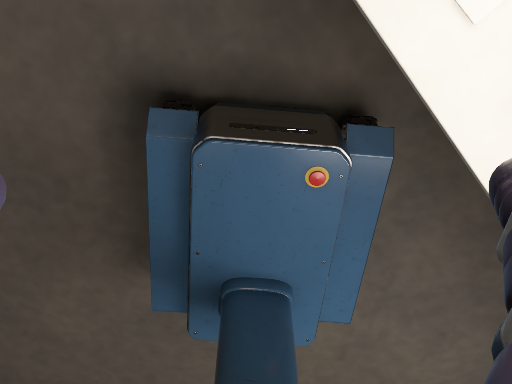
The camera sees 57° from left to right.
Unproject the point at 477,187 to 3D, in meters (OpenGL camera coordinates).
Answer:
(0.593, 0.012, -1.270)

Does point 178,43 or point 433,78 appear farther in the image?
point 178,43

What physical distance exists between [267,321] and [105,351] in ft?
2.884

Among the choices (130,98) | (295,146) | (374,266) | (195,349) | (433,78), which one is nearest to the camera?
(433,78)

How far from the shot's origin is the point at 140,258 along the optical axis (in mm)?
1403

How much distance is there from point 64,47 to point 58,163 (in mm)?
309

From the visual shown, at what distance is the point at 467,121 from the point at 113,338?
1474 mm

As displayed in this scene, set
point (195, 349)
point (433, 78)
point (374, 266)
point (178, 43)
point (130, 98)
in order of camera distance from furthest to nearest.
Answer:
point (195, 349) > point (374, 266) > point (130, 98) > point (178, 43) > point (433, 78)

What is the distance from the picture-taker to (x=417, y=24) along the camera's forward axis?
0.337m

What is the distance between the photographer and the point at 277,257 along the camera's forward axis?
1053mm

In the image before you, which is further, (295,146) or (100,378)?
(100,378)

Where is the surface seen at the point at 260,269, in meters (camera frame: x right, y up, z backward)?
(0.010, -0.175, -1.070)

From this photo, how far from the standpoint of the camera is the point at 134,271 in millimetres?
1430

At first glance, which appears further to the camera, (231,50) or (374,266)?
(374,266)

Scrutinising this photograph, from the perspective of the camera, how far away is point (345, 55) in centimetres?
108.6

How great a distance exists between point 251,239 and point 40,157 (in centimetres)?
61.4

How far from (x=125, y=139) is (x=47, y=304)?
0.664m

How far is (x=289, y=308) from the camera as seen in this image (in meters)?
1.039

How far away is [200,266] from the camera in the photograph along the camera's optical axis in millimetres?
1066

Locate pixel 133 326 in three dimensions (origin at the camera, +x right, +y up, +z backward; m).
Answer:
(-0.401, -0.440, -1.554)

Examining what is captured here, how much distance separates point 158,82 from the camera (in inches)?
44.16

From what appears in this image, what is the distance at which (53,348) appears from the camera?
161.2 centimetres

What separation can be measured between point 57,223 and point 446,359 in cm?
134.2
